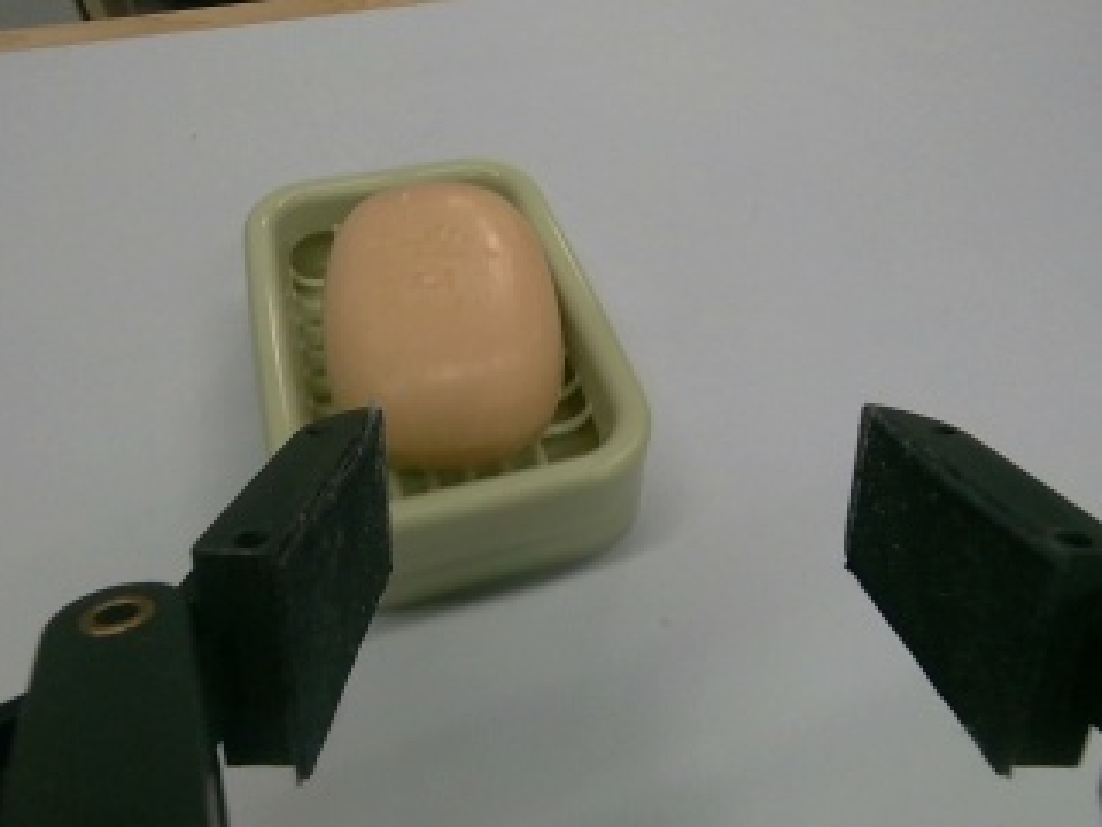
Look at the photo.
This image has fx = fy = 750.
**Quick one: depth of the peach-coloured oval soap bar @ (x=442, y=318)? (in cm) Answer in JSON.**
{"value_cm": 16.8}

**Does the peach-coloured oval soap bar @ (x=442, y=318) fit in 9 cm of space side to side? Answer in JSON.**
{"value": true}

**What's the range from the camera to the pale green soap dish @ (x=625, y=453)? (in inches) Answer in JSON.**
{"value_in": 6.4}

